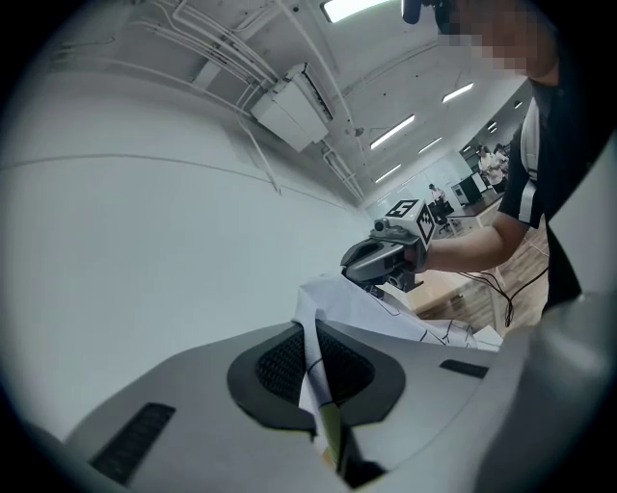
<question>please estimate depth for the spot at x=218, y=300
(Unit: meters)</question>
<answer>Around 0.377 m</answer>
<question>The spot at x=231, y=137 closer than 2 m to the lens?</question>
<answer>Yes</answer>
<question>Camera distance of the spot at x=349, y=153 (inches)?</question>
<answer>Around 143.0 in</answer>
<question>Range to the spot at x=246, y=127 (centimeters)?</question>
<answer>Around 110.9 cm</answer>
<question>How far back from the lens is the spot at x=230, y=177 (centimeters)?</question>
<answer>Around 69.0 cm</answer>
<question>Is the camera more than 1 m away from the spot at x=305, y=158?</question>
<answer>Yes</answer>
